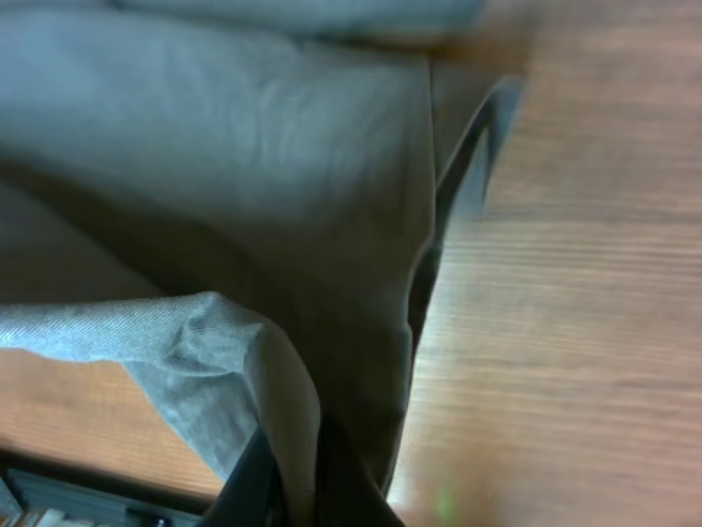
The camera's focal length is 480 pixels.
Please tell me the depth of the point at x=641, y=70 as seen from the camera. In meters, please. Around 0.18m
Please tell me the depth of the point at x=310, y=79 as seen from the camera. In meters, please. Around 0.19m
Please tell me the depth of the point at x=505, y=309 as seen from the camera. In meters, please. Around 0.25m
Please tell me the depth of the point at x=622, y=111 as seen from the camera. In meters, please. Around 0.19m
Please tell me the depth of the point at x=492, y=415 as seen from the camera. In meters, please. Around 0.29m
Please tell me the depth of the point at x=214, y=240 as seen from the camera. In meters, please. Around 0.24m
